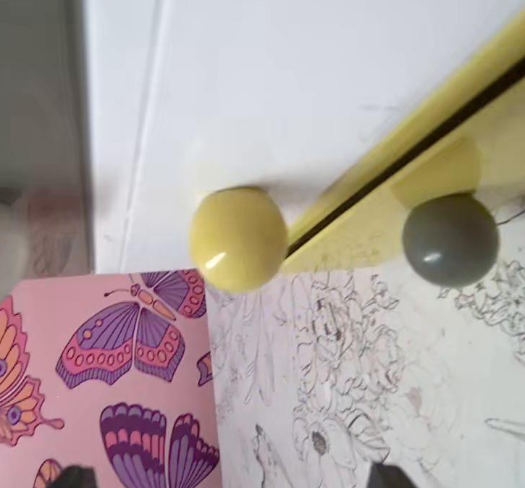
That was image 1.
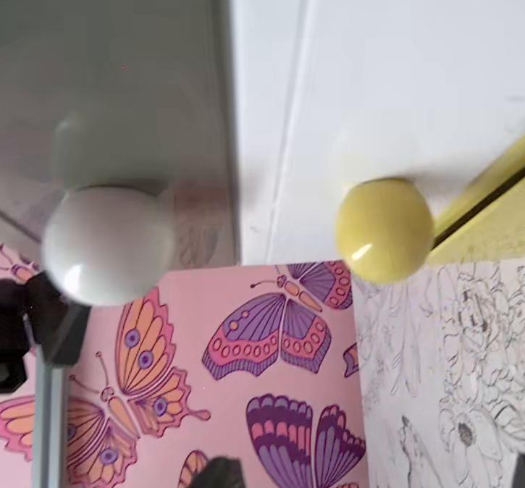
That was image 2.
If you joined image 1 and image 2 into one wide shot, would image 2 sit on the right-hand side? no
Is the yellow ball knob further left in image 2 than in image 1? no
